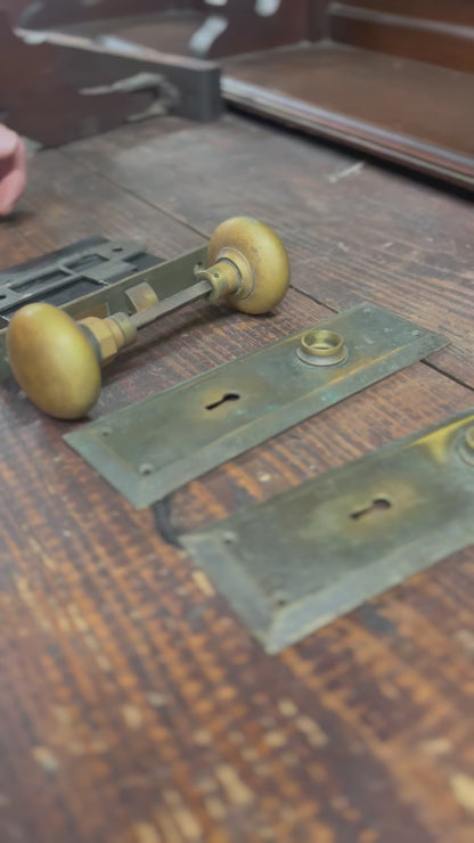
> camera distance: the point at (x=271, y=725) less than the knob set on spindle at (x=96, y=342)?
Yes
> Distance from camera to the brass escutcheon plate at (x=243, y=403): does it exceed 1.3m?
No
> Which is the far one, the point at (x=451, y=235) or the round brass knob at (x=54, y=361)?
It would be the point at (x=451, y=235).
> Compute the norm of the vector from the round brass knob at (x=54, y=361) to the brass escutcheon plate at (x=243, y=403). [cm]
9.4cm
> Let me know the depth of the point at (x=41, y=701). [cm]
Maybe 45.2cm.
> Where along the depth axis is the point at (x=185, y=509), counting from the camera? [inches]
It's about 20.5in away.
